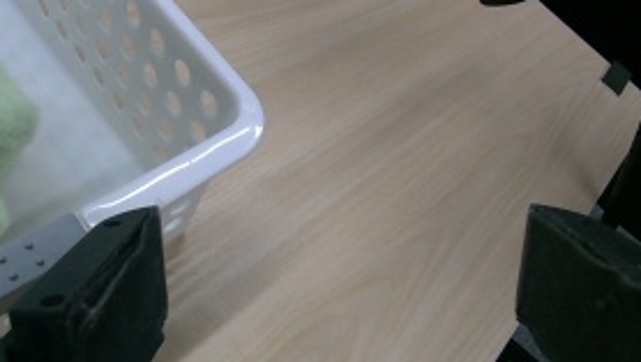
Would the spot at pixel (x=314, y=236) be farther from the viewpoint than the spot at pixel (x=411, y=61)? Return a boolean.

false

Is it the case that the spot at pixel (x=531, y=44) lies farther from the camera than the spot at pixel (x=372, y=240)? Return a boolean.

true

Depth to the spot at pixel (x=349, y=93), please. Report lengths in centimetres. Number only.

30.5

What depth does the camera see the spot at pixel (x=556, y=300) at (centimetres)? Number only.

8.3

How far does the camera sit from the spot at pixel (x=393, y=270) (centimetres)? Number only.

24.7

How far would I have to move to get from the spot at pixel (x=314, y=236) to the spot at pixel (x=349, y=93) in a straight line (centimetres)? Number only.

10.4

